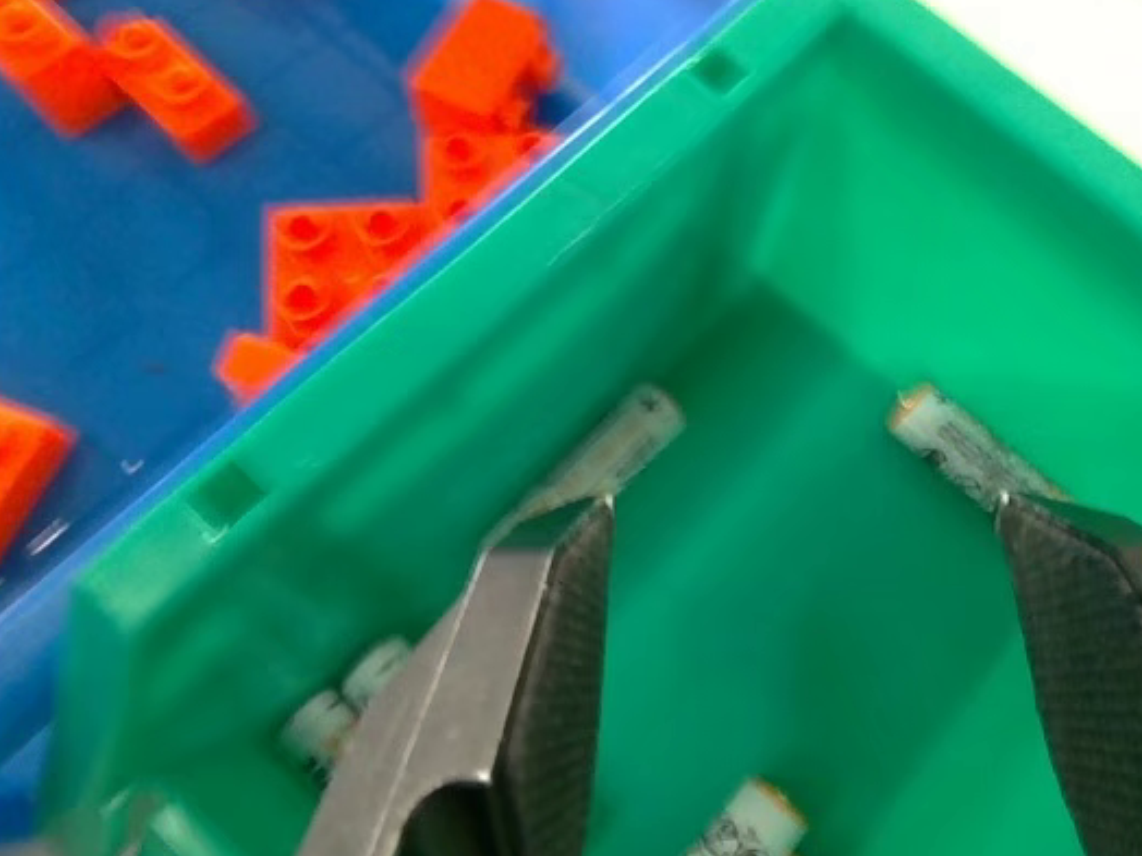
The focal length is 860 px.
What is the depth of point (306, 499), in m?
0.114
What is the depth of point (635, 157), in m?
0.133
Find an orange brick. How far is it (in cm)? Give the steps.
Position in the image: (175, 88)
Edge pixels: (143, 110), (198, 55)
Apparent size = √((198 - 143)² + (110 - 55)²) = 78 px
Physical size ≈ 1.9 cm
Distance = focal length × physical size / apparent size = 860 × 1.9 / 78 = 20.9 cm
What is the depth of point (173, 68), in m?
0.205
